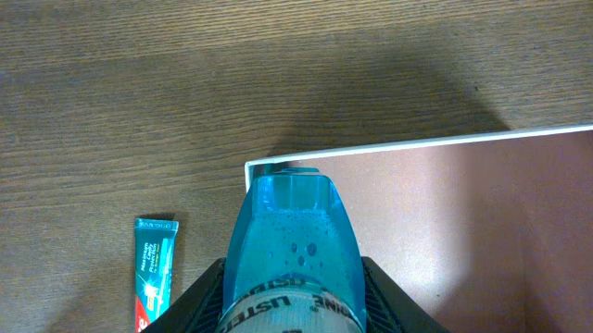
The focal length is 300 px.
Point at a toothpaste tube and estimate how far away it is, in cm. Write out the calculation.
Pixel: (155, 230)
Edge pixels: (135, 275), (170, 275)
Apparent span = 170 − 135 = 35 px
Real span ≈ 2.6 cm
Distance from the camera = focal length × real span / apparent span = 300 × 2.6 / 35 = 22.3 cm
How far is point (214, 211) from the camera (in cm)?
22.9
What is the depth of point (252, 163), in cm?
13.6
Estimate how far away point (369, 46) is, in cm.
22.4
